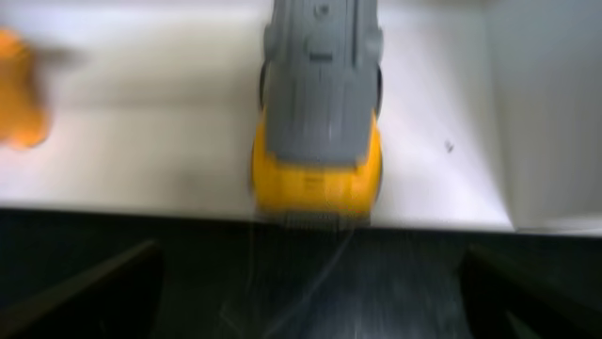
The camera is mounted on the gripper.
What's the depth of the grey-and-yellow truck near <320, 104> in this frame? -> about 11.0cm
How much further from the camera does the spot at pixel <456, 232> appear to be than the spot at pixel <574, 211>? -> about 12.6cm
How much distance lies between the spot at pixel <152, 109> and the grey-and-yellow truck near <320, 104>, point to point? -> about 11.9cm
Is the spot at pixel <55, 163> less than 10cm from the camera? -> no
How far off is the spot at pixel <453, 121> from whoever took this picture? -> about 17.0cm
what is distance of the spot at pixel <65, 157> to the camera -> about 17.6cm
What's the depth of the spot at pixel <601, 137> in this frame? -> about 11.1cm
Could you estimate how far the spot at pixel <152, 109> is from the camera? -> about 18.2cm
